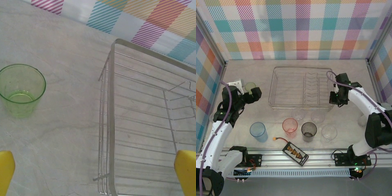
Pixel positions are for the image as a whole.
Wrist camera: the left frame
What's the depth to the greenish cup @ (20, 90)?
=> approx. 0.318 meters
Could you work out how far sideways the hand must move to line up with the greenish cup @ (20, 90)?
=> left 0.145 meters
